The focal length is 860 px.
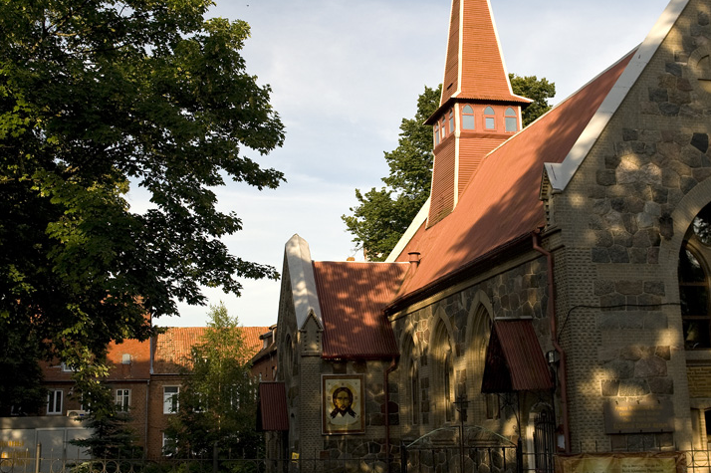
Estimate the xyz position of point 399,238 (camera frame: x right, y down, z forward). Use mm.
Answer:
(1856, 71, 35825)

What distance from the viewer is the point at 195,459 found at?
12.8 metres

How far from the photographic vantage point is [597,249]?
1445cm

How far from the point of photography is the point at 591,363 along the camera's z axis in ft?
45.9

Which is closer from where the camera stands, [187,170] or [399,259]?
[187,170]

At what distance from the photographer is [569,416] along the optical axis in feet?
46.0

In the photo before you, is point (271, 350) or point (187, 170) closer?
point (187, 170)

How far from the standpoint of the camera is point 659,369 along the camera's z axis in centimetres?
1423

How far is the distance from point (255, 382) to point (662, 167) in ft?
105

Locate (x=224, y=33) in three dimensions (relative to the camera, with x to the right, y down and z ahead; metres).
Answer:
(-2.98, -4.63, 19.51)

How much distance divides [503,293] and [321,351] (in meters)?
8.44

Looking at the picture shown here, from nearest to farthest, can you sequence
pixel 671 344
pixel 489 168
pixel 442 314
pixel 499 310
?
1. pixel 671 344
2. pixel 499 310
3. pixel 442 314
4. pixel 489 168

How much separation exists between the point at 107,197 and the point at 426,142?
21127 millimetres

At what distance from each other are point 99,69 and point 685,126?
37.8 ft

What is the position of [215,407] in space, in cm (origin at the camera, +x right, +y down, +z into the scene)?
(-672, 822, 4233)

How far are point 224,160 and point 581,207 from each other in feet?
27.8

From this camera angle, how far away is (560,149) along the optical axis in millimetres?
17912

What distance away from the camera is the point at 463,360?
1977 centimetres

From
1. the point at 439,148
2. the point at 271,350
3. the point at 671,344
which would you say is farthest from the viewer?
the point at 271,350

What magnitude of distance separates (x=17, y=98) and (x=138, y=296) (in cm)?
498

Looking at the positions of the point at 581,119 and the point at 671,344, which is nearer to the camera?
the point at 671,344

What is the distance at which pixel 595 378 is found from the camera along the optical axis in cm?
1398

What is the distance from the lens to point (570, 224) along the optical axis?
47.3 ft
